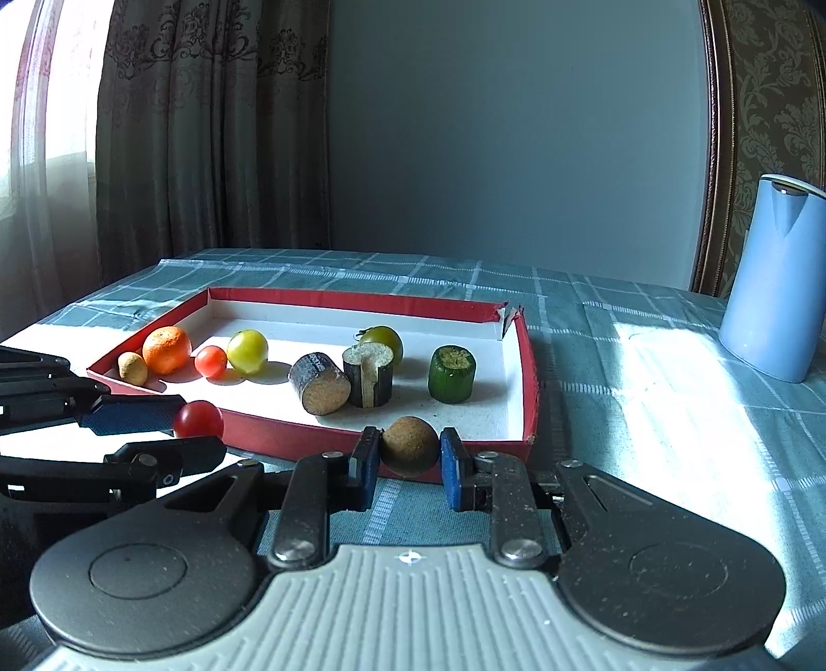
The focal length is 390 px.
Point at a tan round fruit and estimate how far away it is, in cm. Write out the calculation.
Location: (408, 448)
Opposite edges: (387, 466), (432, 428)
Size in pixels = √((432 − 387)² + (466 − 428)²) = 59 px
Physical size ≈ 2.2 cm
Distance from the camera = focal length × physical size ÷ size in pixels = 390 × 2.2 ÷ 59 = 14.5 cm
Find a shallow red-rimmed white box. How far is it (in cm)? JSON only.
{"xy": [265, 418], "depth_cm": 19.1}
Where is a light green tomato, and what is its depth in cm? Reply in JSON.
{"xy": [248, 350], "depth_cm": 27.5}
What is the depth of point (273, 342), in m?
0.338
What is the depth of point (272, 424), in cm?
19.1
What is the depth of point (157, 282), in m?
0.526
